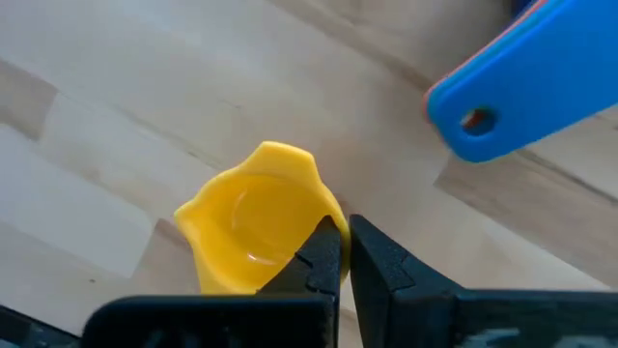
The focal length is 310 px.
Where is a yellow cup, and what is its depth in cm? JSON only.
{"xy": [253, 224], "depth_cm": 12.4}
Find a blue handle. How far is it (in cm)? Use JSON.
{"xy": [526, 87], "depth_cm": 9.3}
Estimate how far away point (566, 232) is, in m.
0.18
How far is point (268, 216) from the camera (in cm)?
12.2
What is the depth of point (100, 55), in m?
0.15
